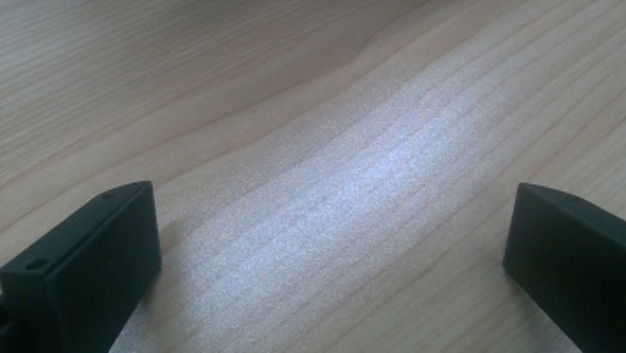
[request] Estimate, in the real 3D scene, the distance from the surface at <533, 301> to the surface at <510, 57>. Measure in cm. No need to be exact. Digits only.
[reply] 12
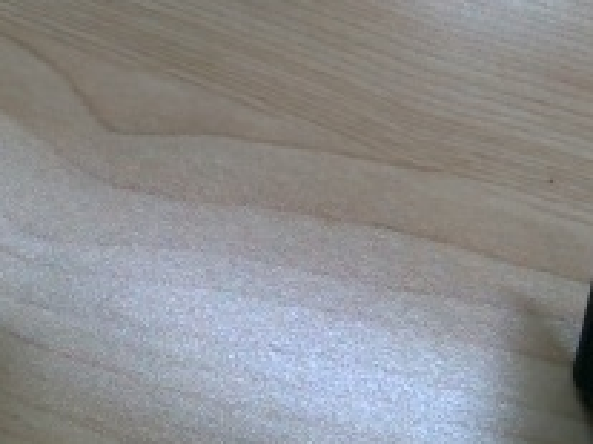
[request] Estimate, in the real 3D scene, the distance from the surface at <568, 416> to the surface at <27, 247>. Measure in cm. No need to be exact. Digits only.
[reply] 12
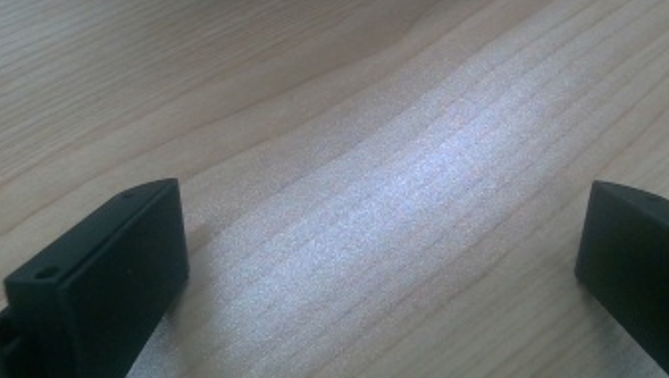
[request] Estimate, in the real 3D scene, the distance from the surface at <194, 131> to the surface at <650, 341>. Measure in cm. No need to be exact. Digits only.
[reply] 13
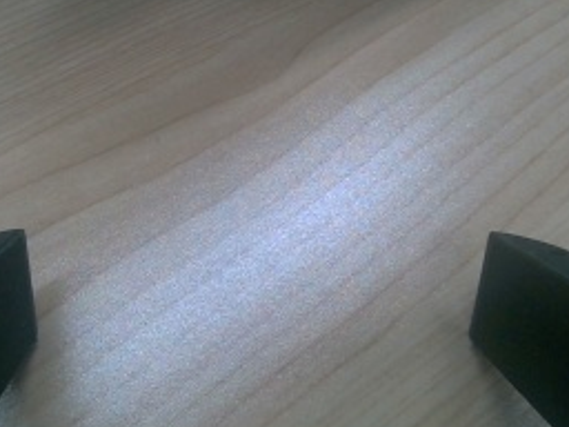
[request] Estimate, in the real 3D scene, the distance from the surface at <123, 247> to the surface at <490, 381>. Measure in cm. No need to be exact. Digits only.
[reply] 9
